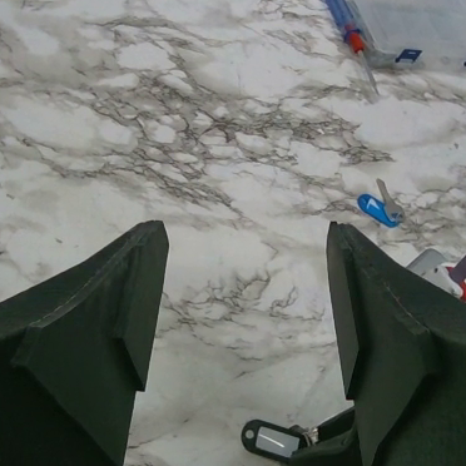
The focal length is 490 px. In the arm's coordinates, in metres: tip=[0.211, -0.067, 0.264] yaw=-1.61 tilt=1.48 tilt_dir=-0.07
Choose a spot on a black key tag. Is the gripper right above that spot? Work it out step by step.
Black key tag: pixel (271, 441)
Going straight down, the gripper lands at: (144, 392)
Gap right in the picture ~ 0.093 m
Gap up in the picture ~ -0.028 m
Picture right, in the arm's axes = (cos(yaw), sin(yaw)) = (cos(-1.61), sin(-1.61)) = (-0.039, -0.999)
Picture up, in the arm's axes = (-sin(yaw), cos(yaw)) = (0.999, -0.039)
Move = gap right * picture right + gap up * picture up = 0.093 * (-0.039, -0.999) + (-0.028) * (0.999, -0.039) = (-0.032, -0.092) m
Target = tip + move = (0.211, -0.067) + (-0.032, -0.092) = (0.179, -0.159) m
Distance to move = sqrt((-0.032)**2 + (-0.092)**2) = 0.097 m
Lined up (within 0.02 m)? 0.097 >= 0.02, so no
